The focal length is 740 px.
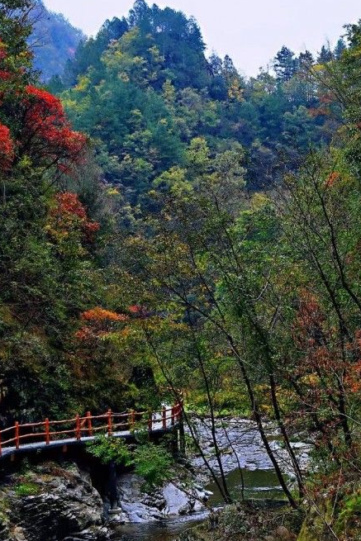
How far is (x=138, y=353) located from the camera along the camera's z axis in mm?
20191

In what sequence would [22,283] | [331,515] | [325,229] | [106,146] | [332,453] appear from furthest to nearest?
[106,146] → [22,283] → [325,229] → [332,453] → [331,515]

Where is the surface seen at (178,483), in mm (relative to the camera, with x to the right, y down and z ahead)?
(-53, 6047, 21657)

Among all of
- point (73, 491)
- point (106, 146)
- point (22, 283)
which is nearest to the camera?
point (73, 491)

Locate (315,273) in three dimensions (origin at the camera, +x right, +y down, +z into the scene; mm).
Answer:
(2591, 53, 14244)

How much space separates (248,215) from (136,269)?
482 inches

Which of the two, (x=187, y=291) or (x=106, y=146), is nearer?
(x=187, y=291)

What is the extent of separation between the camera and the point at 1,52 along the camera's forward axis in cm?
2610

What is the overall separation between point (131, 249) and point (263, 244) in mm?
2986

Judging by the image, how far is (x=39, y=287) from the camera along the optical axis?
23.7 meters

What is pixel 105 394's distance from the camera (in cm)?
2458

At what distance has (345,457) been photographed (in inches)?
375

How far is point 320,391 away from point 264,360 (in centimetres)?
271

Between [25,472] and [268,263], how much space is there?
851cm

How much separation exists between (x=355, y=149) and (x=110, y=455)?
29.9 feet

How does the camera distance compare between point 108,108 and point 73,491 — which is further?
point 108,108

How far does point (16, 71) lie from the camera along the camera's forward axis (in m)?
26.8

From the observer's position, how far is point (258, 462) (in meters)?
27.4

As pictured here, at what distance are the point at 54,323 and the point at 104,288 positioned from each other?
9.54 feet

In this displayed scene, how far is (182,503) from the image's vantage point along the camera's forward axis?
22.0 m

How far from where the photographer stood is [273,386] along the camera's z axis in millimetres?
13335

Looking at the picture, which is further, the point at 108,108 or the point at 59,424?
the point at 108,108

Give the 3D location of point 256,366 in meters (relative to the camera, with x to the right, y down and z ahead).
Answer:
(1.39, 1.73, 13.71)
